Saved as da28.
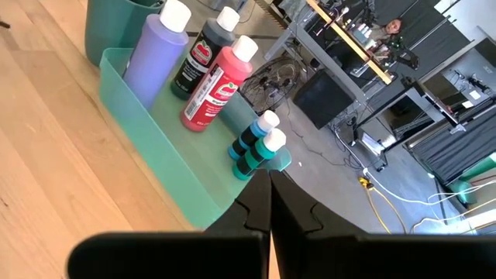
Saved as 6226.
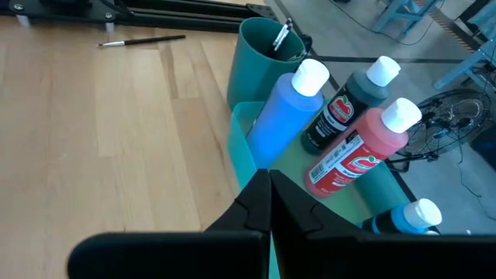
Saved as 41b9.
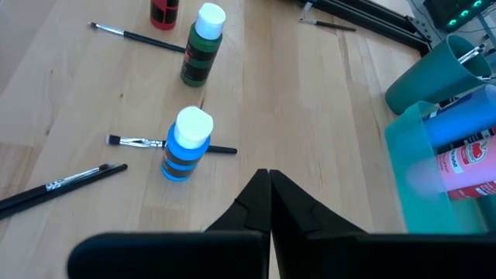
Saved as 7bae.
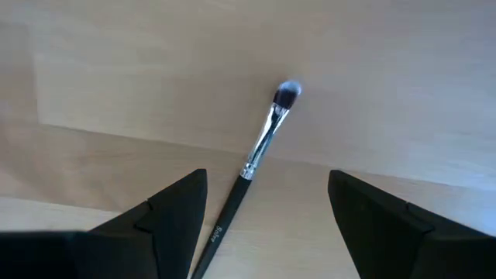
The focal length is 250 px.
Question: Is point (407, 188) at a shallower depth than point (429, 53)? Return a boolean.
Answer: False

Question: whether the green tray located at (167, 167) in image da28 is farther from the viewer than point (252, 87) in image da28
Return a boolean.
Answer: False

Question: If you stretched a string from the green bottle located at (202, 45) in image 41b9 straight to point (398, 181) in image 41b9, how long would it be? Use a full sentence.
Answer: The distance separating the green bottle located at (202, 45) in image 41b9 and point (398, 181) in image 41b9 is roughly 332mm.

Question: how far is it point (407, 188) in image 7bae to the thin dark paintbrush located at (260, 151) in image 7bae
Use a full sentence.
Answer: The actual distance between point (407, 188) in image 7bae and the thin dark paintbrush located at (260, 151) in image 7bae is close to 84mm.

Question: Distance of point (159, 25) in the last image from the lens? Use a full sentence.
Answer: The distance from the camera to point (159, 25) in the last image is 113mm.

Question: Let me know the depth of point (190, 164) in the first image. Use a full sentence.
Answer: The range from the camera to point (190, 164) in the first image is 363mm.

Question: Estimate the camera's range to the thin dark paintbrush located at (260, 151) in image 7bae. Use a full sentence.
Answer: From the lens, the thin dark paintbrush located at (260, 151) in image 7bae is about 130mm away.

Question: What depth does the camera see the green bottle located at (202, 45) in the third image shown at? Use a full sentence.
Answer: Measured from the camera, the green bottle located at (202, 45) in the third image shown is 254mm away.

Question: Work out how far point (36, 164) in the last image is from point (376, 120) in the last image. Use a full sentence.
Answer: Between point (36, 164) in the last image and point (376, 120) in the last image, the distance is 182mm.

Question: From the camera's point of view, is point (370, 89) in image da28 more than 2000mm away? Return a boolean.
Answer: True

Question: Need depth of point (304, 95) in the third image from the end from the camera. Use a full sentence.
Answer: The camera is separated from point (304, 95) in the third image from the end by 230mm.

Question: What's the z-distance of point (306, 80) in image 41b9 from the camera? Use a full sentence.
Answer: The distance from the camera to point (306, 80) in image 41b9 is 395mm.

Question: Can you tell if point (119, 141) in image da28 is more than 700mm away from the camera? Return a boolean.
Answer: False

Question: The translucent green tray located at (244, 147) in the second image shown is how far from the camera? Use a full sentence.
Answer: The estimated depth of the translucent green tray located at (244, 147) in the second image shown from the camera is 278mm.

